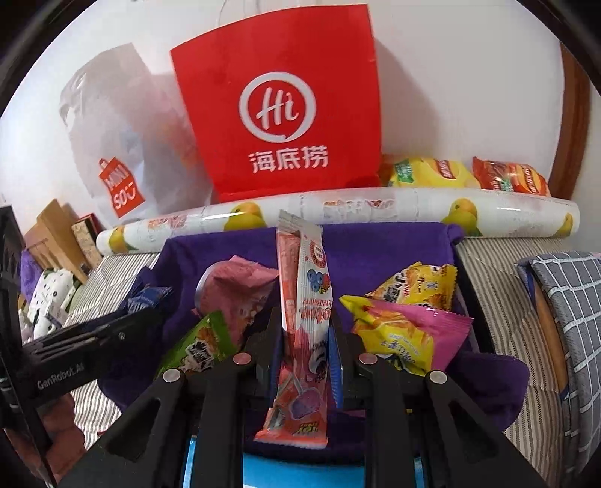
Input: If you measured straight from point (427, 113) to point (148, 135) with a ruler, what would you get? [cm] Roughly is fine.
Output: 40 centimeters
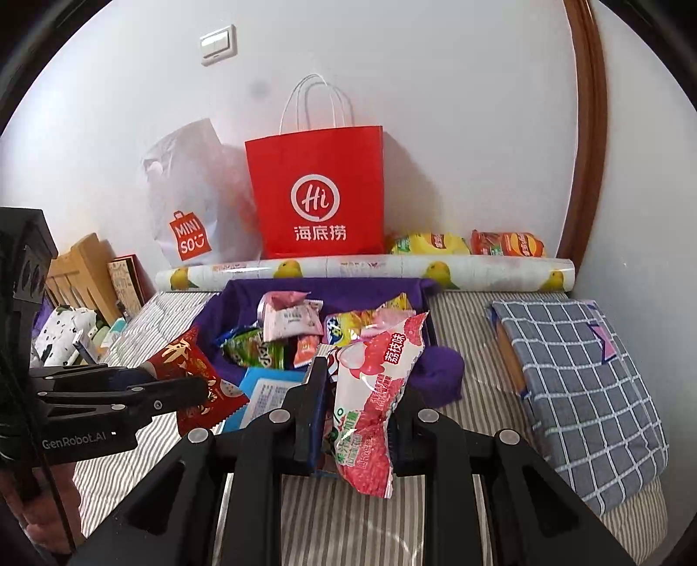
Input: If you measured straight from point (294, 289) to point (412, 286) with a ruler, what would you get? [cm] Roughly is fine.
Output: 19 centimeters
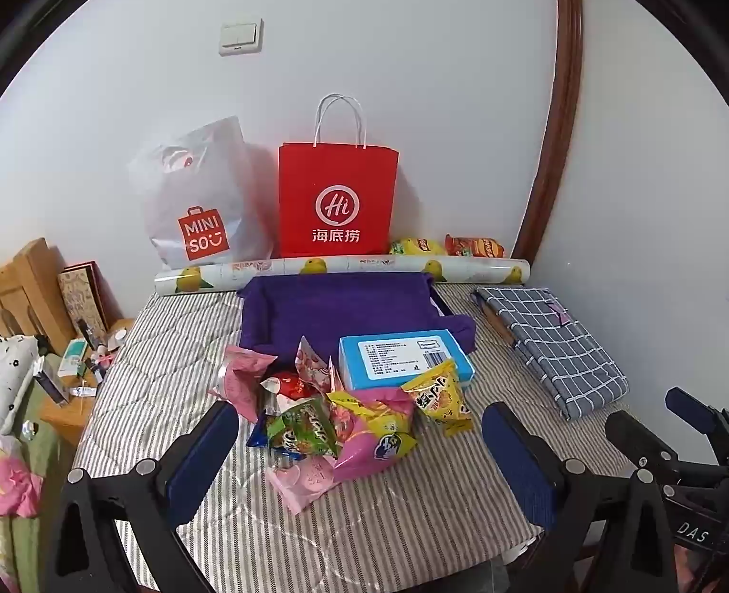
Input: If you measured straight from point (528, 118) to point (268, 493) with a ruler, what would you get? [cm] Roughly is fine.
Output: 94 centimeters
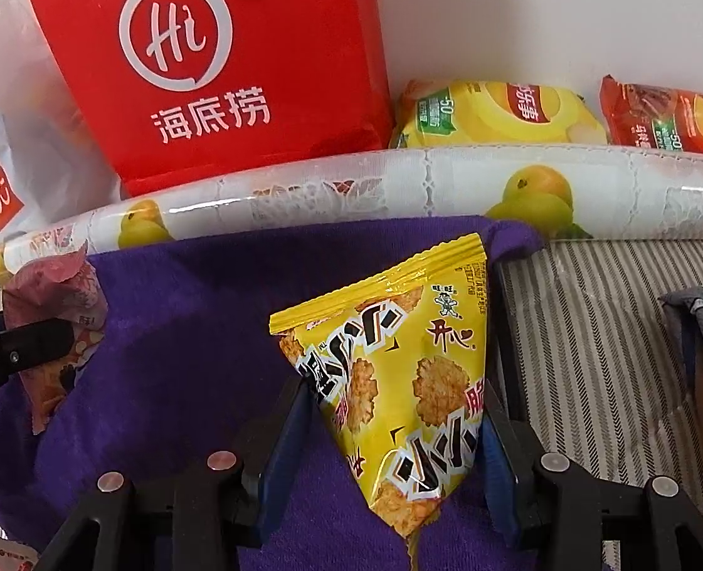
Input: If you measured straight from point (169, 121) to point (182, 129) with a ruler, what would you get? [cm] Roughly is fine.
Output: 1 centimeter
